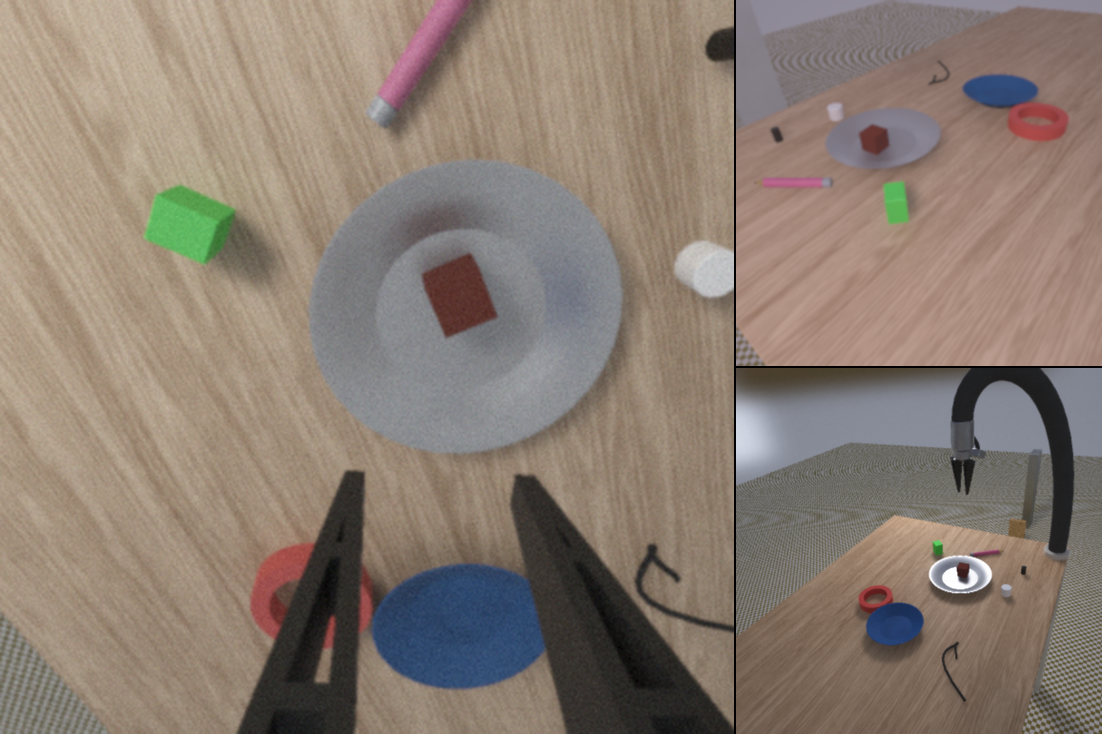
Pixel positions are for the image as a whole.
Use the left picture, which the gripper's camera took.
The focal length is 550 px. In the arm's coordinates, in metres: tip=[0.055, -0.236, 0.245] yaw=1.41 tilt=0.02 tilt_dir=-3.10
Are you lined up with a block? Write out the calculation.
Block: pixel (190, 222)
Going straight down, the gripper lands at: (401, 223)
Offset right in the picture ≈ -0.125 m
Offset up in the picture ≈ 0.003 m
Picture right, in the arm's axes = (cos(yaw), sin(yaw)) = (cos(1.41), sin(1.41)) = (0.160, 0.987)
Picture up, in the arm's axes = (-sin(yaw), cos(yaw)) = (-0.987, 0.160)
Move = offset right · picture right + offset up · picture up = -0.125 · (0.160, 0.987) + 0.003 · (-0.987, 0.160) = (-0.023, -0.123) m
New position = tip + move = (0.055, -0.236) + (-0.023, -0.123) = (0.032, -0.359) m
Distance to move = √((-0.023)² + (-0.123)²) = 0.125 m
Lined up (within 0.02 m)? 0.125 ≥ 0.02, so no
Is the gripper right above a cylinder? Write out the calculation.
Cylinder: pixel (707, 268)
Going straight down, the gripper lands at: (401, 223)
Offset right in the picture ≈ 0.199 m
Offset up in the picture ≈ -0.020 m
Picture right, in the arm's axes = (cos(yaw), sin(yaw)) = (cos(1.41), sin(1.41)) = (0.160, 0.987)
Picture up, in the arm's axes = (-sin(yaw), cos(yaw)) = (-0.987, 0.160)
Move = offset right · picture right + offset up · picture up = 0.199 · (0.160, 0.987) + (-0.020) · (-0.987, 0.160) = (0.052, 0.193) m
New position = tip + move = (0.055, -0.236) + (0.052, 0.193) = (0.107, -0.043) m
Distance to move = √(0.052² + 0.193²) = 0.200 m
Lined up (within 0.02 m)? 0.200 ≥ 0.02, so no
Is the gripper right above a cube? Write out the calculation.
Cube: pixel (459, 295)
Going straight down, the gripper lands at: (401, 223)
Offset right in the picture ≈ 0.039 m
Offset up in the picture ≈ -0.039 m
Picture right, in the arm's axes = (cos(yaw), sin(yaw)) = (cos(1.41), sin(1.41)) = (0.160, 0.987)
Picture up, in the arm's axes = (-sin(yaw), cos(yaw)) = (-0.987, 0.160)
Move = offset right · picture right + offset up · picture up = 0.039 · (0.160, 0.987) + (-0.039) · (-0.987, 0.160) = (0.045, 0.032) m
New position = tip + move = (0.055, -0.236) + (0.045, 0.032) = (0.100, -0.204) m
Distance to move = √(0.045² + 0.032²) = 0.055 m
Lined up (within 0.02 m)? 0.055 ≥ 0.02, so no
